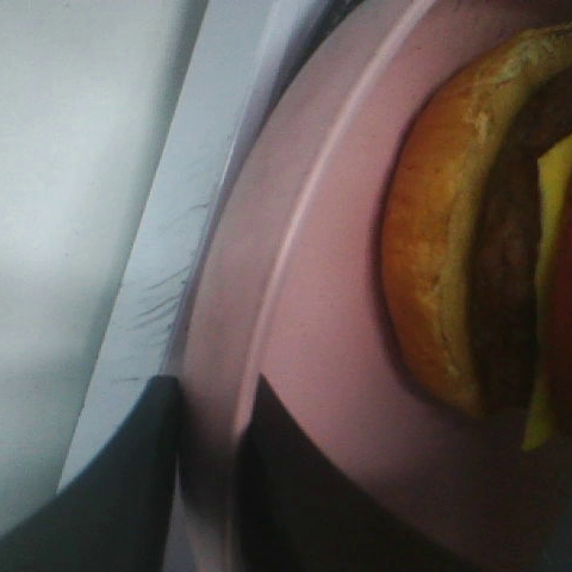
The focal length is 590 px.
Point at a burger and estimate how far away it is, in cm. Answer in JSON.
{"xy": [484, 225], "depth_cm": 14.5}
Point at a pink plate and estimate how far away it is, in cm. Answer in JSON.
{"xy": [455, 464], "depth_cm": 20.2}
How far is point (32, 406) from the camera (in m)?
0.175
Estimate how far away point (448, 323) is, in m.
0.154
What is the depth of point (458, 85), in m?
0.156
